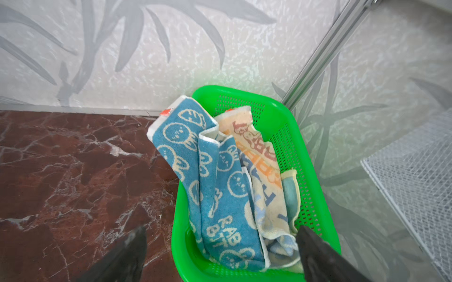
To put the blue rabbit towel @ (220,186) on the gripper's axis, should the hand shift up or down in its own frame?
Down
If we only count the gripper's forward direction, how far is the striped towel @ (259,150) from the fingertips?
12.2 inches
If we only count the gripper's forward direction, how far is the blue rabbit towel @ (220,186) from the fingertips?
7.2 inches
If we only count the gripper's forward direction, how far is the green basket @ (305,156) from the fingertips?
9.1 inches
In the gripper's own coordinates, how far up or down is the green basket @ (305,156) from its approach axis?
Down: 3.8 inches
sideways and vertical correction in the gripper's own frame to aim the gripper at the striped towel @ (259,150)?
Right: 4.3 inches, down: 5.0 inches
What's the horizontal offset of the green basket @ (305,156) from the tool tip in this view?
Right: 7.4 inches
